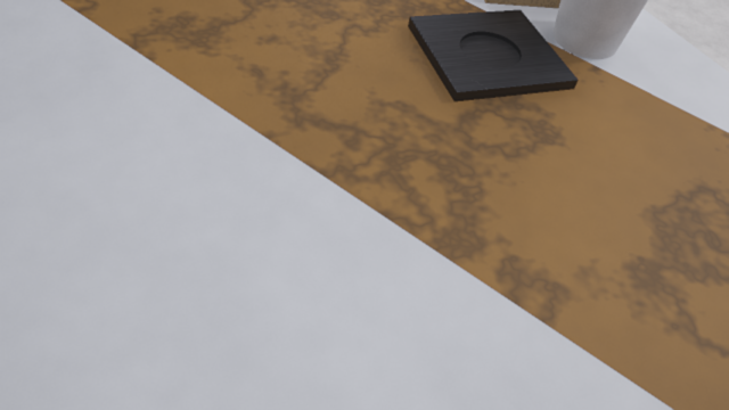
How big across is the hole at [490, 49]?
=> 4.3 centimeters
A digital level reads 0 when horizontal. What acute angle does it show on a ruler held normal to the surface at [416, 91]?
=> 90°
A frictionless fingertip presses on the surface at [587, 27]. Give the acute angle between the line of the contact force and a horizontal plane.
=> 6°
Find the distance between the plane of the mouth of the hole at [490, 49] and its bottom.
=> 0.3 centimeters
